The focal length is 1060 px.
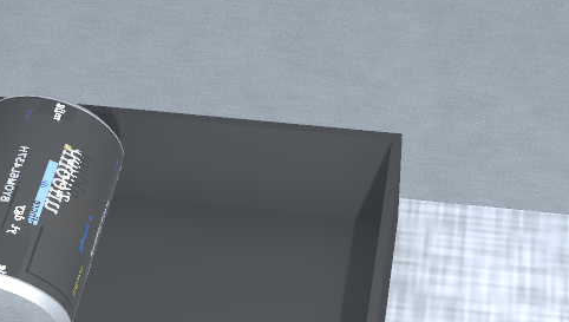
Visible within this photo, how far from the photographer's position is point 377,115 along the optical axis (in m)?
1.716

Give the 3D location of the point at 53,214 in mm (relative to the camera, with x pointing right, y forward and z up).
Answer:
(-108, 505, -25)

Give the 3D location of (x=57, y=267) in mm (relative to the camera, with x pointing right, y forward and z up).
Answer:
(-105, 497, -49)

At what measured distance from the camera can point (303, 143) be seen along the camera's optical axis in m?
0.583

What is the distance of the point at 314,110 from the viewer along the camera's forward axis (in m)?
1.729

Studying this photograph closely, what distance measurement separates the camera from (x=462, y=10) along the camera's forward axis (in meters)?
1.873

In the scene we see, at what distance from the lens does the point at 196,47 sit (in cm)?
184.1

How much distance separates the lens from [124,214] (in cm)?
63.7

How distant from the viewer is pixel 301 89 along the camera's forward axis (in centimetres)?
176.3

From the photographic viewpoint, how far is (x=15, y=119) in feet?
1.738

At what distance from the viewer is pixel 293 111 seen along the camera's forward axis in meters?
1.730

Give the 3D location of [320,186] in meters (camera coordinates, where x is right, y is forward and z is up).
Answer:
(0.021, 0.609, -0.015)
